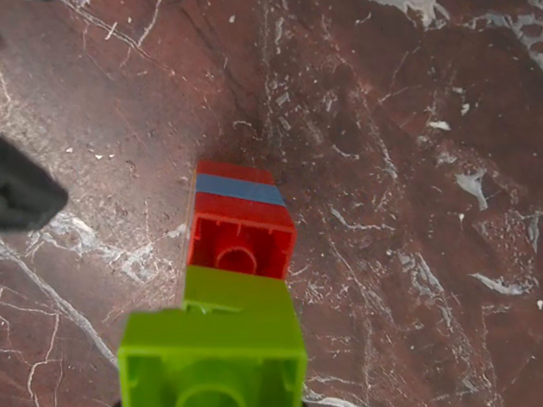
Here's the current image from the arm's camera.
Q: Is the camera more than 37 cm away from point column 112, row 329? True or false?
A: false
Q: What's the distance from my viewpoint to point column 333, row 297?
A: approximately 26.7 cm
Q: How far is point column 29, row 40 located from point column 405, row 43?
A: approximately 18.4 cm
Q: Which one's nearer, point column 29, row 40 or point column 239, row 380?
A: point column 239, row 380
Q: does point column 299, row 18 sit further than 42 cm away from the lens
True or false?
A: false
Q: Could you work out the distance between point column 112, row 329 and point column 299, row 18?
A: approximately 19.1 cm
